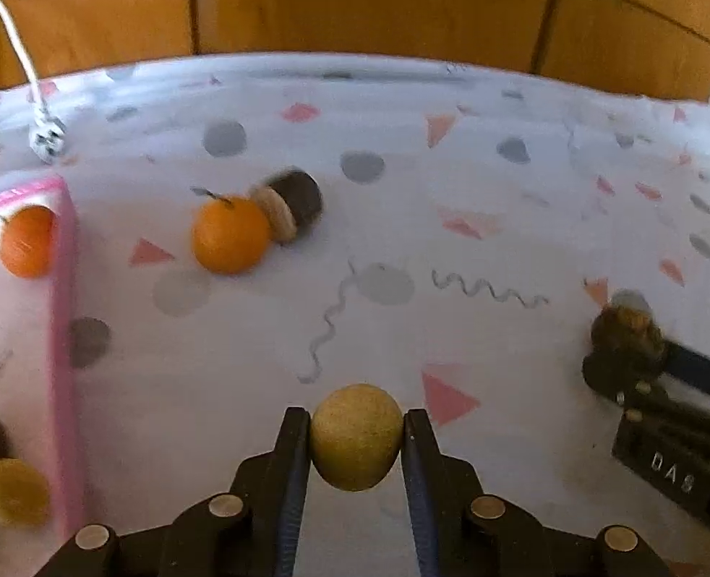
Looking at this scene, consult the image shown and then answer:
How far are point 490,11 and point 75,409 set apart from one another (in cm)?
51.4

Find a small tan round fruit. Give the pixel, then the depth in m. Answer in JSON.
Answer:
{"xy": [357, 436], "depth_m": 0.104}

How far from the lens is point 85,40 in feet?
1.12

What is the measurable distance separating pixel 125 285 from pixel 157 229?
4.6cm

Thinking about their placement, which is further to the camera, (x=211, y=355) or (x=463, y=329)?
(x=463, y=329)

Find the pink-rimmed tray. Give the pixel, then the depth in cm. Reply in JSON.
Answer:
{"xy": [64, 306], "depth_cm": 17.4}

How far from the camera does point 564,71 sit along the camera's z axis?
469mm

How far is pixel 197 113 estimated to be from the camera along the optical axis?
13.34 inches

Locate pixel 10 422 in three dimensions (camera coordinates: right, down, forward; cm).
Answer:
(-14.6, 5.5, 14.0)

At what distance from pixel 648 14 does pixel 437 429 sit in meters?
0.60

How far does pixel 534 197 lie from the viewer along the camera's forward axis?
0.31 metres

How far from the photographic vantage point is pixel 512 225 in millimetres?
281

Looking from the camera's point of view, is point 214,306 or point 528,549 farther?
point 214,306

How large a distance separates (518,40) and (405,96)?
18.5 cm

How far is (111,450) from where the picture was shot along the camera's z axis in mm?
144

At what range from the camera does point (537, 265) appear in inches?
10.05

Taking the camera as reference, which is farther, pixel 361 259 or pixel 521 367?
pixel 361 259

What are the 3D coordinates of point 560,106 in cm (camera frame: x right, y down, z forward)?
(23.7, -21.2, 44.3)

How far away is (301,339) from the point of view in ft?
0.64
